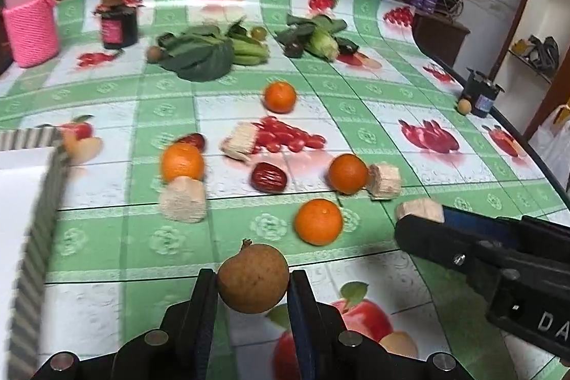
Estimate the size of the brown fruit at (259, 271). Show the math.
Physical size: about 2.8 cm
Edges: (228, 306), (278, 251)
Size in pixels = sqrt((278 - 228)^2 + (306 - 251)^2) = 74 px
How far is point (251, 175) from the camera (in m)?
0.226
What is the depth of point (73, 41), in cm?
41.2
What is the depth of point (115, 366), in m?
0.065
